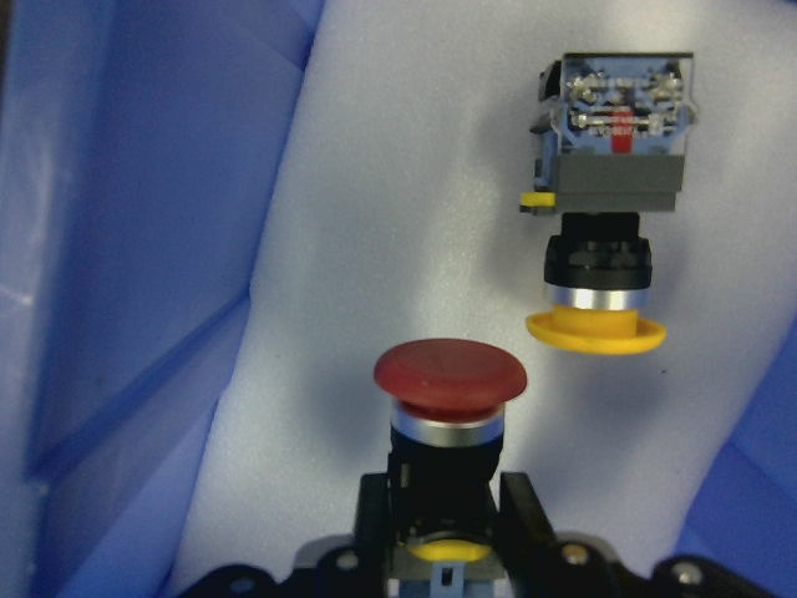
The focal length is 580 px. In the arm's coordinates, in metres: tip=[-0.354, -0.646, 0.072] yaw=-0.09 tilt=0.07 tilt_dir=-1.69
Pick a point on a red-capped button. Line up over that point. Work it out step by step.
Red-capped button: at (446, 379)
Going straight down, the gripper lands at: (443, 507)
Gap right in the picture ≈ 0.000 m
Gap up in the picture ≈ 0.041 m
Picture right, in the arm's axes = (cos(yaw), sin(yaw)) = (cos(-0.09), sin(-0.09)) = (0.996, -0.090)
Picture up, in the arm's axes = (-sin(yaw), cos(yaw)) = (0.090, 0.996)
Move = gap right × picture right + gap up × picture up = 0.000 × (0.996, -0.090) + 0.041 × (0.090, 0.996) = (0.004, 0.041) m
Goal = tip + move = (-0.354, -0.646) + (0.004, 0.041) = (-0.350, -0.605) m
Length of the move = √(0.004² + 0.041²) = 0.041 m
Already lined up (within 0.02 m)? 0.041 ≥ 0.02, so no
